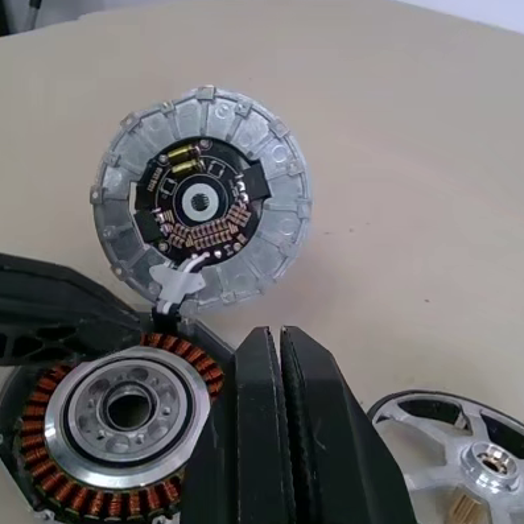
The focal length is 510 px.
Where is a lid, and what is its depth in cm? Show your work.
Location: (202, 196)
Edges: (100, 240), (305, 162)
Span in pixels = sqrt((305 - 100)**2 + (240 - 162)**2) = 219 px
Physical span ~ 9.1 cm
Distance = focal length * physical span / span in pixels = 510 * 9.1 / 219 = 21.2 cm
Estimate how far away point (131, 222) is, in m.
0.22
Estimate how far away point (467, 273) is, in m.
0.27
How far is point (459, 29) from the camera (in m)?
0.60
